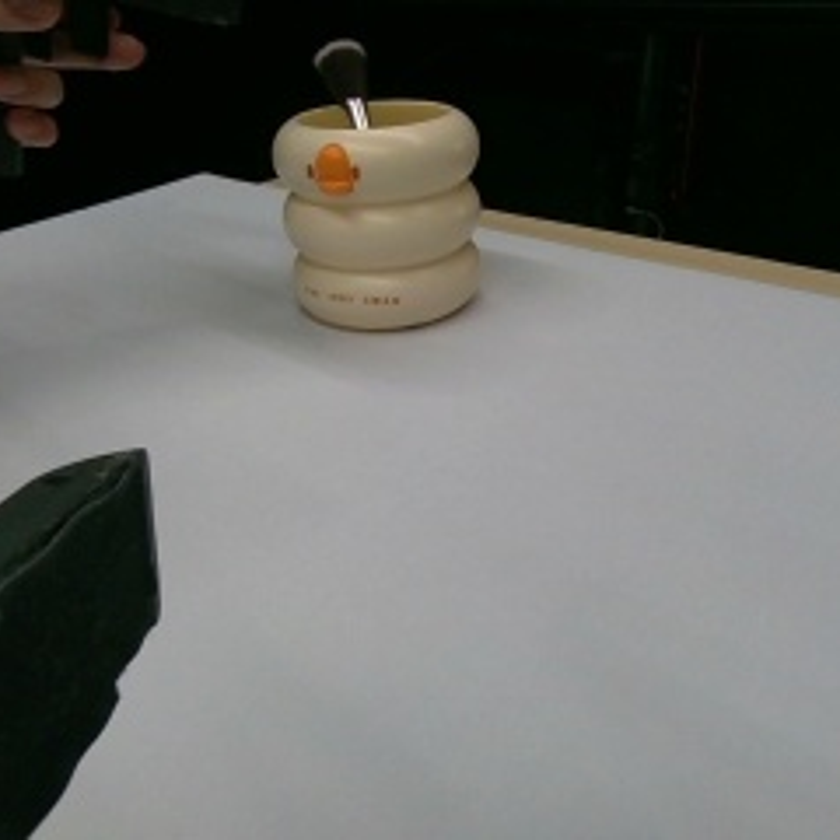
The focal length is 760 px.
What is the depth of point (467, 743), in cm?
18.8
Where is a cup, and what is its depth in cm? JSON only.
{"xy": [383, 204], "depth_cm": 35.7}
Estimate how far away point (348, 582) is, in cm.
23.9
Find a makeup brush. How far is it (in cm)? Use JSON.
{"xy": [341, 54], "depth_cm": 39.2}
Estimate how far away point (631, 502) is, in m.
0.265
